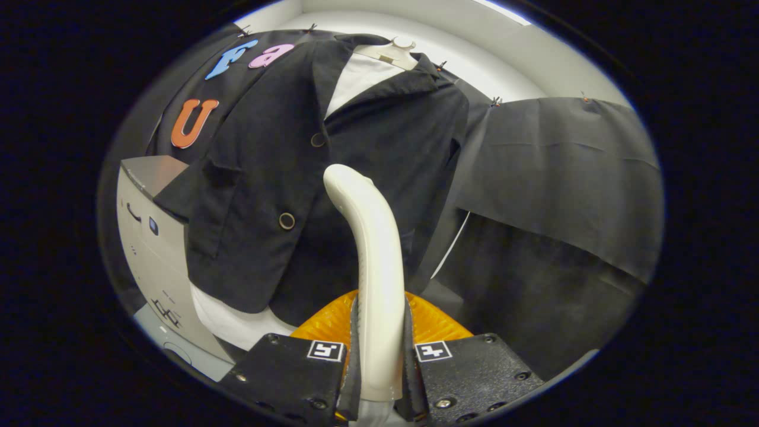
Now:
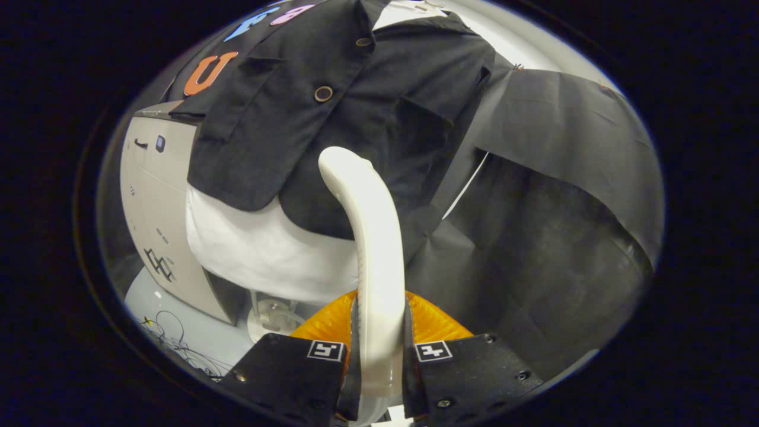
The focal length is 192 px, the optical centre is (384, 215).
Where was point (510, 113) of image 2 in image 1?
[489, 164]
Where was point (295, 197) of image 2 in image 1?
[282, 307]
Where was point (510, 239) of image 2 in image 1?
[497, 294]
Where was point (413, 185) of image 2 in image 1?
hidden
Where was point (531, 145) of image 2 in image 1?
[511, 198]
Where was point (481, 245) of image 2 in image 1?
[469, 299]
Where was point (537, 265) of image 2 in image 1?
[524, 315]
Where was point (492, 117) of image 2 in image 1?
[471, 170]
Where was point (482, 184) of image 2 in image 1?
[467, 242]
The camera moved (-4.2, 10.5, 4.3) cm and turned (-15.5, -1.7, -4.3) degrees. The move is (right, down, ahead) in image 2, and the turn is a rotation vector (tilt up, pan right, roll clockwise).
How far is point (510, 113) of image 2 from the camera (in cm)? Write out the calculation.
In image 1: (489, 164)
Lens distortion: too large to triangulate
Estimated depth ≈ 56.3 cm
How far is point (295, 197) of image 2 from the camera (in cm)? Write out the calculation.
In image 1: (282, 307)
Lens distortion: too large to triangulate
Estimated depth ≈ 22.4 cm
